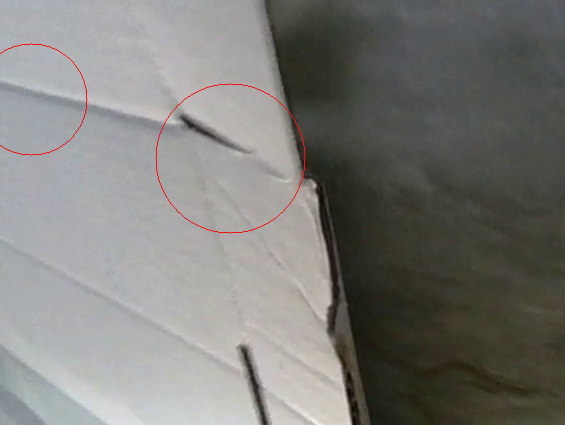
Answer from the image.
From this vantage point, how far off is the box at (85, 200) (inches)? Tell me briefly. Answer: Measured from the camera, the box at (85, 200) is 5.5 inches away.
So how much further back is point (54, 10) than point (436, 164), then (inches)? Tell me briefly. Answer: Seen from the camera, point (54, 10) lies further off than point (436, 164) by about 1.7 inches.
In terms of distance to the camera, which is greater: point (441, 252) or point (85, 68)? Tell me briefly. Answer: Between point (85, 68) and point (441, 252), the one that lies farther from the camera is point (85, 68).
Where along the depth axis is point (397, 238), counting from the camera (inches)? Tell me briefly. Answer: From the lens, point (397, 238) is about 3.0 inches away.
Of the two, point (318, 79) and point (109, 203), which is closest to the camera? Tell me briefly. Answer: Between point (318, 79) and point (109, 203), the lens is nearest to point (318, 79).
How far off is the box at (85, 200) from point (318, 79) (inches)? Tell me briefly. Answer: The vector from point (318, 79) to the box at (85, 200) has a length of 3.2 inches.
